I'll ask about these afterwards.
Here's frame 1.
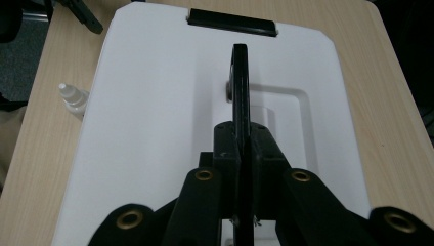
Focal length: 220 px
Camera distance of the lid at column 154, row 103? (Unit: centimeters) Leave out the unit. 12
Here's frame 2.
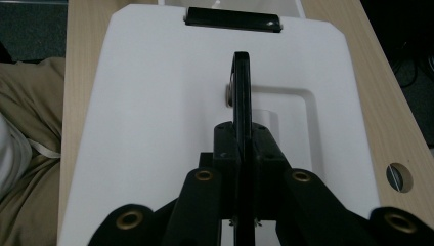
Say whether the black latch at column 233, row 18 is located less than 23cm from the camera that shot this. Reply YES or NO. YES
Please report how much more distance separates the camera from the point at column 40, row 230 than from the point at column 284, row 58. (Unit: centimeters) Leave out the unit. 19
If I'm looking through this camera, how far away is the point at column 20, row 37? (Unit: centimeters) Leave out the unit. 103
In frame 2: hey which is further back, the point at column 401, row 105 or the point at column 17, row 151 point at column 401, row 105
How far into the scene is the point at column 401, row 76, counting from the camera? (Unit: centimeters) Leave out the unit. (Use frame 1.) 40
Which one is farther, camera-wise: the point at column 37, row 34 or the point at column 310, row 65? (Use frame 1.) point at column 37, row 34
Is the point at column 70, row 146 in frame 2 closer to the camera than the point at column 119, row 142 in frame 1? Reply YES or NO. NO
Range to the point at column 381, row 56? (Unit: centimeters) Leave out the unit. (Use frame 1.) 41
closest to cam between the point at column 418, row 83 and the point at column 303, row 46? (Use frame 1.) point at column 303, row 46
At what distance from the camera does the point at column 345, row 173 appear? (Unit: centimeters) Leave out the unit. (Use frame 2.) 12
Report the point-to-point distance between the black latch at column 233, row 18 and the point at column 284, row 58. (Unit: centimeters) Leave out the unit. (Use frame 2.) 4
